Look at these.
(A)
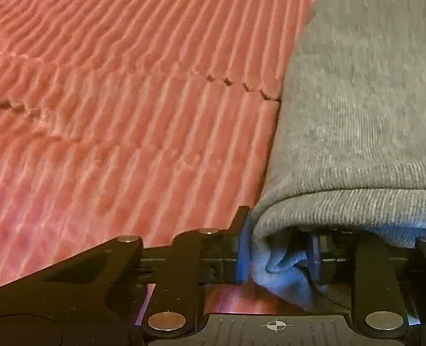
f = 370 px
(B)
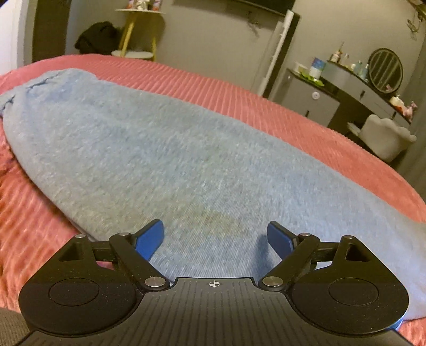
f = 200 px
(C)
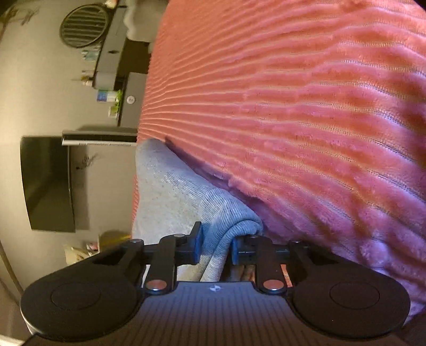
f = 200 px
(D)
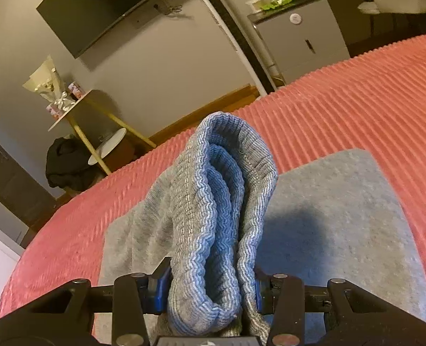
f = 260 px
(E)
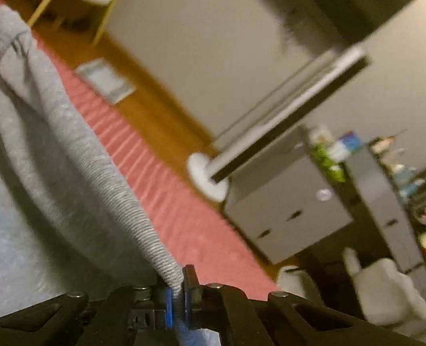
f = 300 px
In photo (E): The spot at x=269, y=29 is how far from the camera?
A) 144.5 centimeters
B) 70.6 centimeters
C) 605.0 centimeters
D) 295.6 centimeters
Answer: A) 144.5 centimeters
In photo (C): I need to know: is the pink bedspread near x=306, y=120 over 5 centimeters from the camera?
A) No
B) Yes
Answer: B) Yes
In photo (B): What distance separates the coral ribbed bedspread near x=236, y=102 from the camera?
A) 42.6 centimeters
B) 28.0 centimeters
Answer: A) 42.6 centimeters
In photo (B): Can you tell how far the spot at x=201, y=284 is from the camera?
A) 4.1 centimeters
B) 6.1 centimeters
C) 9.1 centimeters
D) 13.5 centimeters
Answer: B) 6.1 centimeters
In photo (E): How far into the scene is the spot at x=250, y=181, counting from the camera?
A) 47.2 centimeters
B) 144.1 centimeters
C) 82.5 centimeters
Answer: B) 144.1 centimeters
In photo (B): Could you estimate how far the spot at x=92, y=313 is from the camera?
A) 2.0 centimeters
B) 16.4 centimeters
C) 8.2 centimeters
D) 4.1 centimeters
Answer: D) 4.1 centimeters
